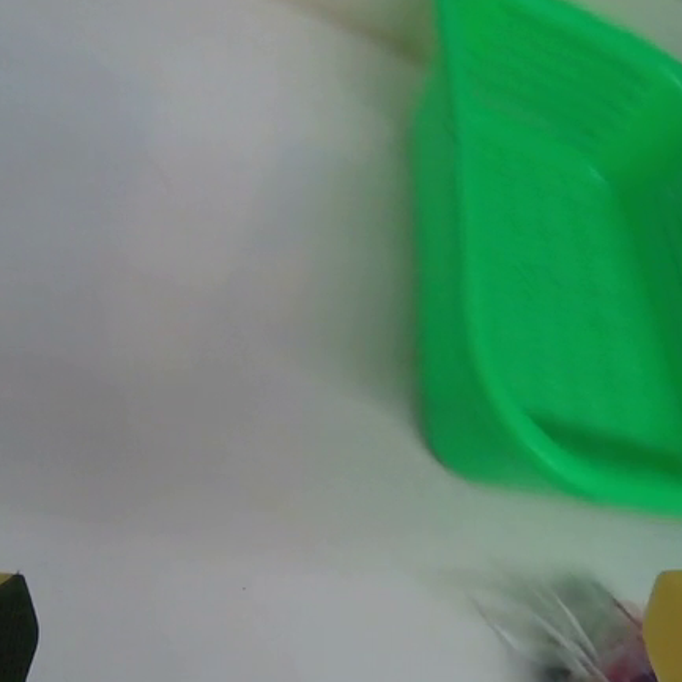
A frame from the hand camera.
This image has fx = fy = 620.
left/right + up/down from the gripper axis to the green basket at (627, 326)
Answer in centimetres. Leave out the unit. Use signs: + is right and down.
[21.1, 9.1]

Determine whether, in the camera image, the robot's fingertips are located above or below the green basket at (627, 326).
below

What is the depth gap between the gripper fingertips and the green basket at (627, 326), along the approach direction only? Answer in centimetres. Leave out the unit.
34.7

